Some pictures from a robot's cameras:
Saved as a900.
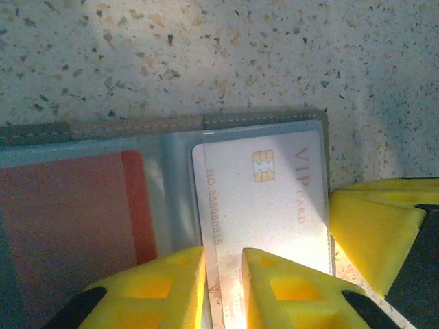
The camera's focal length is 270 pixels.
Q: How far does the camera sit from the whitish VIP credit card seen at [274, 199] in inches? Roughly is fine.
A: 4 in
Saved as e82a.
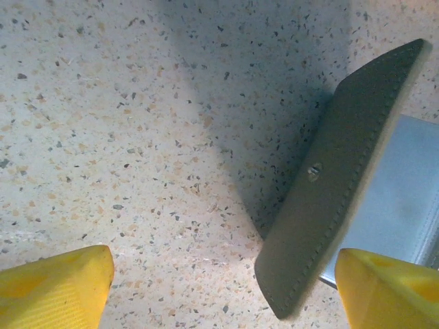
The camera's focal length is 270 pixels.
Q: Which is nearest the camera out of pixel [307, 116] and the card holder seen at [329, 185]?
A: the card holder seen at [329, 185]
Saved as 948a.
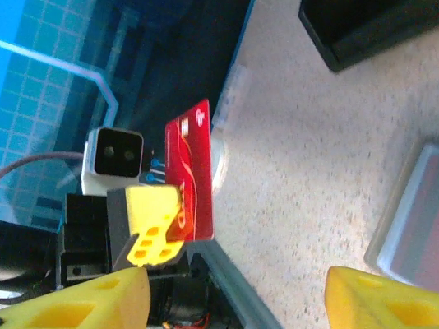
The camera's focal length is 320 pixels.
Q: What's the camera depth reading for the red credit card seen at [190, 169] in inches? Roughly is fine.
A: 8 in
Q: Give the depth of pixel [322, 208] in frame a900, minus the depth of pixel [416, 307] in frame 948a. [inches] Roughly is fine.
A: 2 in
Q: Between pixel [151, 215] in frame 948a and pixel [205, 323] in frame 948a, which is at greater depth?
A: pixel [205, 323] in frame 948a
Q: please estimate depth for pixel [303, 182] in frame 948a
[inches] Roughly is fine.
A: 14 in
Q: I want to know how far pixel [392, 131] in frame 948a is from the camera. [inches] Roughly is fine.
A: 10 in
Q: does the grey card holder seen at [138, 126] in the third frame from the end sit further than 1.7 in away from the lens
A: yes
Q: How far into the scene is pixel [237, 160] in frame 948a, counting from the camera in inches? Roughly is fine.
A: 21 in
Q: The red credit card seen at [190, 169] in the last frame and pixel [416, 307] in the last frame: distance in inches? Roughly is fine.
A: 6 in
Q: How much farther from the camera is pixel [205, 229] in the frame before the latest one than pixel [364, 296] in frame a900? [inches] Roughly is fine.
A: 3 in
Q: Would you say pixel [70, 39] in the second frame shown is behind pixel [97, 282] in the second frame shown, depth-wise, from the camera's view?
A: yes
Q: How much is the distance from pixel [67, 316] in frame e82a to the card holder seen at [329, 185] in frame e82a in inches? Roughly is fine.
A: 4 in
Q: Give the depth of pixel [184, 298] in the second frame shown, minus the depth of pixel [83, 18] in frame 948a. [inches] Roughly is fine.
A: -20 in
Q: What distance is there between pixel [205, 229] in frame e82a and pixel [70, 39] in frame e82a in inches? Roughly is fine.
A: 4 in
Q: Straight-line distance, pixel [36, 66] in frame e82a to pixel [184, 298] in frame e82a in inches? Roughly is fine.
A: 5 in
